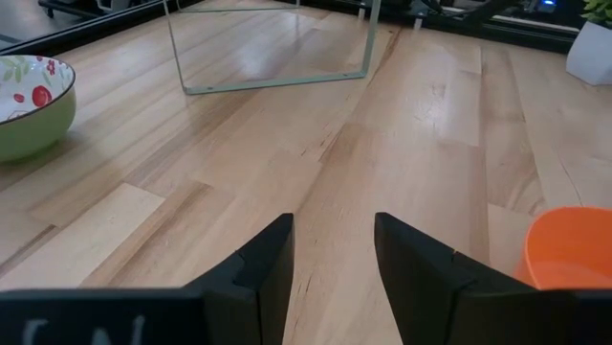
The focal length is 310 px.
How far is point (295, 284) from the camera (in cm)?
18.7
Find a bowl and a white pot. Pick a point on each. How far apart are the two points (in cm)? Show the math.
Bowl: pixel (36, 77), depth ~ 27.1 cm
White pot: pixel (589, 57), depth ~ 42.5 cm
Offset across the image ~ 63.3 cm
Depth offset = 42.5 - 27.1 = 15.4 cm
Straight-line distance = sqrt(offset across the image**2 + depth offset**2) = sqrt(63.3**2 + 15.4**2) = 65.1 cm
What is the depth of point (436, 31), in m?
0.560
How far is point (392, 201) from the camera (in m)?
0.243
